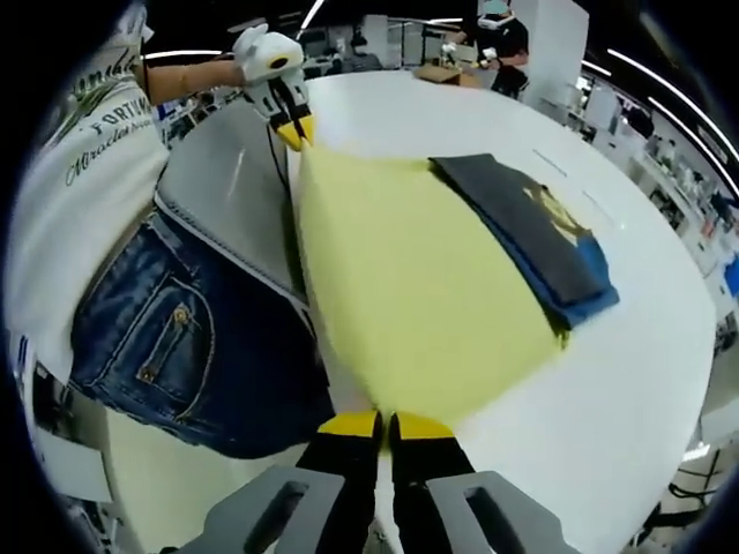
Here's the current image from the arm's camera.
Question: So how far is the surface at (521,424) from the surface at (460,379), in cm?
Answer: 7.4 cm.

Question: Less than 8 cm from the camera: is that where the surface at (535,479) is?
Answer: No.

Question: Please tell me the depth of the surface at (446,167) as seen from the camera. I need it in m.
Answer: 0.330 m.

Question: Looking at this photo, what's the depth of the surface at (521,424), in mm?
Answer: 166 mm.

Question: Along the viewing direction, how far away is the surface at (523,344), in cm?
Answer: 20.0 cm.

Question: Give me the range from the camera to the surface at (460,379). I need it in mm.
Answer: 184 mm.

